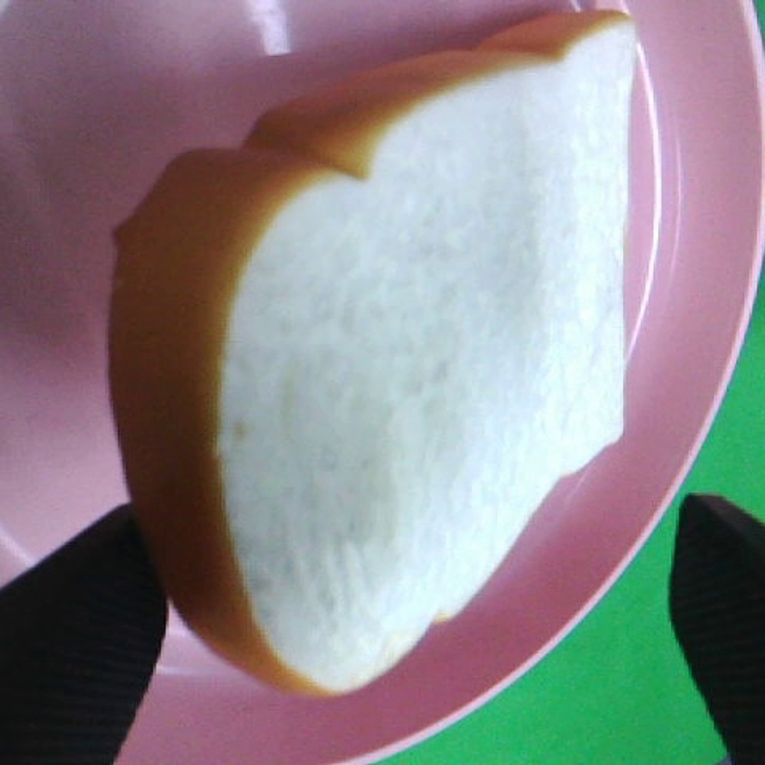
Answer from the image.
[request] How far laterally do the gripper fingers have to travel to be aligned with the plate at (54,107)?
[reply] 0.06 meters to the left, approximately.
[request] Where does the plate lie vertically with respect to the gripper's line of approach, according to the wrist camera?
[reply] Around 0.06 meters up, I think.
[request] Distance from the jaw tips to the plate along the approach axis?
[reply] 0.03 meters along the approach axis.
